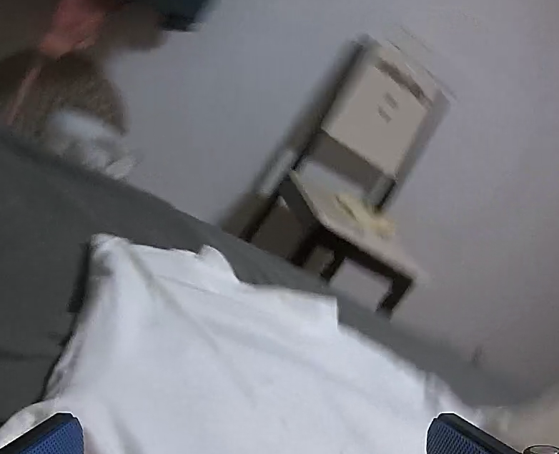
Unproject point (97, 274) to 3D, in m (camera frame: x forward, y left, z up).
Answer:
(0.361, 0.127, -0.032)

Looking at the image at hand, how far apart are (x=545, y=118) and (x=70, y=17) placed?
1.714 meters

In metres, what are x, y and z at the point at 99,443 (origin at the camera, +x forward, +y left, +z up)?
(0.232, 0.086, -0.102)

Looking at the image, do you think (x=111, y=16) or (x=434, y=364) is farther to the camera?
(x=111, y=16)

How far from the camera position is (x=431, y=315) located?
2.113 metres

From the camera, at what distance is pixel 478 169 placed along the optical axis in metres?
1.914

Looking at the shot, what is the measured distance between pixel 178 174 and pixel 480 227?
1.162 m

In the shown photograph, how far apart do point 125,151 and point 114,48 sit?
38.8 cm

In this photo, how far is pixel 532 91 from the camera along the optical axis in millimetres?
1854

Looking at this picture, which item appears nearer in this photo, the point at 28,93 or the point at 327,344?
the point at 327,344

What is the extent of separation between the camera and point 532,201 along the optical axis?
203.9cm

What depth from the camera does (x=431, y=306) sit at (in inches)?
82.54

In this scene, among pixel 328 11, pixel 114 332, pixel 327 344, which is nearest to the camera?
pixel 114 332

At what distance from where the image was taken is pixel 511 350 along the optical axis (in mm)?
2327

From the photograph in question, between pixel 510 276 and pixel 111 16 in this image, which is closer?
pixel 111 16

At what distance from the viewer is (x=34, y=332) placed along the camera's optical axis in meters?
0.274

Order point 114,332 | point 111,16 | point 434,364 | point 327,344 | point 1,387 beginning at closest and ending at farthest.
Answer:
point 1,387, point 114,332, point 327,344, point 434,364, point 111,16

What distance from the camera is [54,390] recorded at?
0.247 meters

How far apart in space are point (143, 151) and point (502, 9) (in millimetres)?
1340

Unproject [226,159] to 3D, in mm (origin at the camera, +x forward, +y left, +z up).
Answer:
(1697, 165, 214)

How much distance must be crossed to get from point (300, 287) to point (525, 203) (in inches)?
69.18

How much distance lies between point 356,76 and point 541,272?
1262mm

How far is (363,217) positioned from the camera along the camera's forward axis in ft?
5.340
